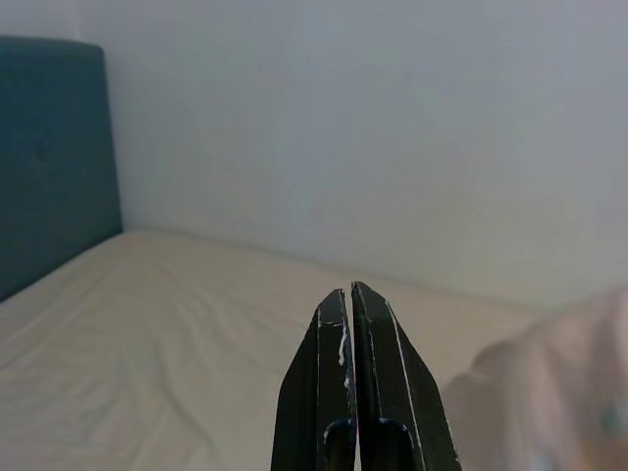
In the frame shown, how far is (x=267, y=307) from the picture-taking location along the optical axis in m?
0.811

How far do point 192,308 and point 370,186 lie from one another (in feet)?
1.477

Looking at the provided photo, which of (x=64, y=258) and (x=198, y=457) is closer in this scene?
(x=198, y=457)

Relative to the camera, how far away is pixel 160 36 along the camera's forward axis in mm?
835

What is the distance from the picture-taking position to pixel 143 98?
88.7 centimetres

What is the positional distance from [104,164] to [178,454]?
65.2cm

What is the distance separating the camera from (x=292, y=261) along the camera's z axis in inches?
38.03

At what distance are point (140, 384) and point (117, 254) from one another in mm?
363

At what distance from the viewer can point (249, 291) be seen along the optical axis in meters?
0.844

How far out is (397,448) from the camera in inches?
2.64

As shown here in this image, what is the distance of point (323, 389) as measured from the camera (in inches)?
2.88

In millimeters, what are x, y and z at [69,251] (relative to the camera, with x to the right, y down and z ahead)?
(-530, 38, 856)

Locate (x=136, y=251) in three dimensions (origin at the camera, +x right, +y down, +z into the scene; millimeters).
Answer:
(-404, 40, 902)

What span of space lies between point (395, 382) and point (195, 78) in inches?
35.43

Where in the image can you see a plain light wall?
(374, 127)

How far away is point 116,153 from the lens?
94.7cm

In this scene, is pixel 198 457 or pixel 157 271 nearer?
pixel 198 457
